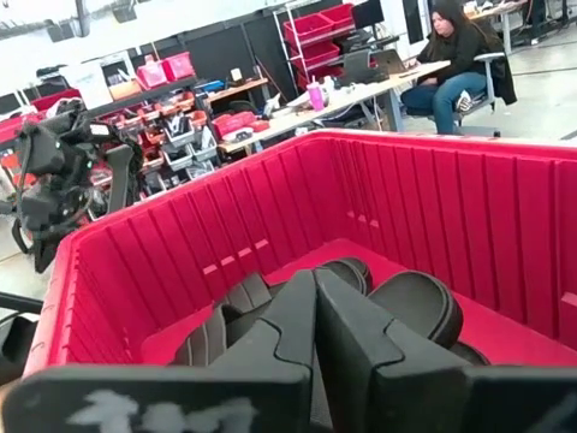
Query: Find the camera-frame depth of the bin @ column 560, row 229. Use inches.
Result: I'd say 12.9 inches.
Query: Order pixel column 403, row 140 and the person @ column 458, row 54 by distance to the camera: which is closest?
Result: The nearer one is pixel column 403, row 140.
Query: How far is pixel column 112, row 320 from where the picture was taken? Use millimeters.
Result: 479 millimeters or so.
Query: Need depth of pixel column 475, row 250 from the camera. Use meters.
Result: Approximately 0.420 meters.
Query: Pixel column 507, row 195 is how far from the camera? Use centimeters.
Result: Close to 35.8 centimeters.
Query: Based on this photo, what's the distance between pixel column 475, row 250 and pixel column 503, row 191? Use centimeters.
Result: Approximately 8.4 centimeters.
